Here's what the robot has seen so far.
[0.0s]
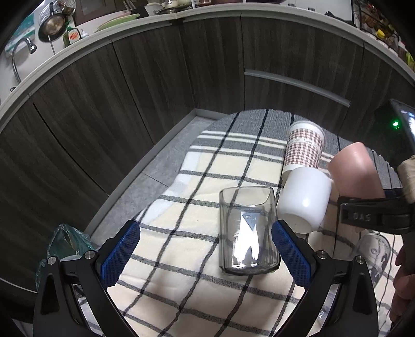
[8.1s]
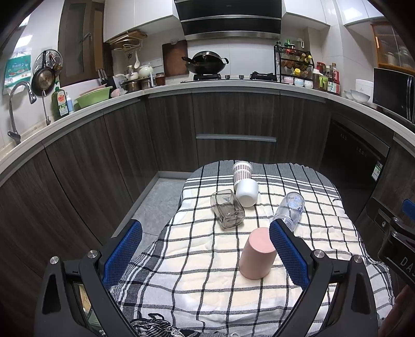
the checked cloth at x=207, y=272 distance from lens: 298 millimetres
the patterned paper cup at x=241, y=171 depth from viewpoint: 514 millimetres
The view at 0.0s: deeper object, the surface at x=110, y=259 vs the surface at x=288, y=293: the surface at x=288, y=293
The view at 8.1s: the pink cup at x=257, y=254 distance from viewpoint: 233 millimetres
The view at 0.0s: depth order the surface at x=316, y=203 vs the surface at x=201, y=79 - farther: the surface at x=201, y=79
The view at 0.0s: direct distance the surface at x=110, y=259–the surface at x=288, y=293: 196 millimetres
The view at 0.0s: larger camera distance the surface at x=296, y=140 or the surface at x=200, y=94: the surface at x=200, y=94
